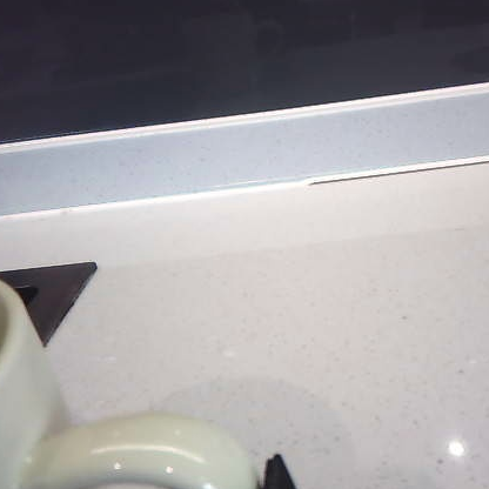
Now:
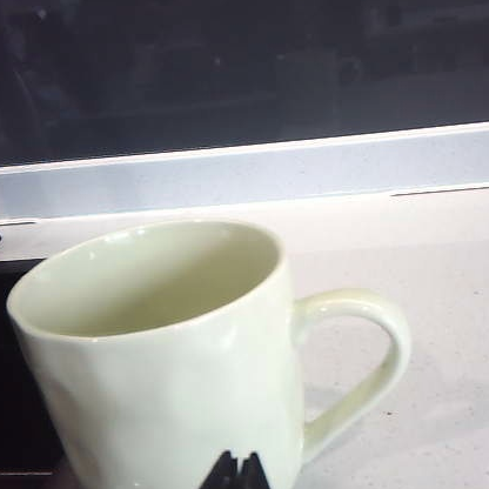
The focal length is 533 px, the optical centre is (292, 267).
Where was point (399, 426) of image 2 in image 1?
out of view
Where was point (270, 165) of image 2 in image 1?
[162, 151]
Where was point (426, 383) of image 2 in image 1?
[332, 476]
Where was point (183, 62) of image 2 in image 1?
[39, 25]
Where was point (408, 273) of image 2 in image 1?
[322, 290]
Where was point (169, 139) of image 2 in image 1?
[33, 123]
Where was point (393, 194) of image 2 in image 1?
[311, 182]
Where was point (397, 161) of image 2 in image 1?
[315, 142]
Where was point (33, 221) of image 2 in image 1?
out of view
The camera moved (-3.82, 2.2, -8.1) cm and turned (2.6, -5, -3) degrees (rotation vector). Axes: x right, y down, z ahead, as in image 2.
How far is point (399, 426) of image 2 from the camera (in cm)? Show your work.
Match in image 1: out of view, so can't triangulate
Estimated depth ~ 22.5 cm
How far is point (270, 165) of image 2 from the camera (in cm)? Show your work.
Match in image 1: (162, 151)
Lens distortion: small
Corrected for the turn = (162, 151) rotated by (-2.6, 5, 3) degrees = (217, 173)
Disparity in x = 217 - 270 = -53 px
Pixels from centre = 217 - 292 = -75 px
Depth = (focal length * move right - pixels from centre * move ahead) / disparity = (533 * (-3.82) - (-75) * (-8.1)) / (-53) = (-2036.06 - 607.5) / (-53) = -2643.56 / (-53) = 49.9 cm
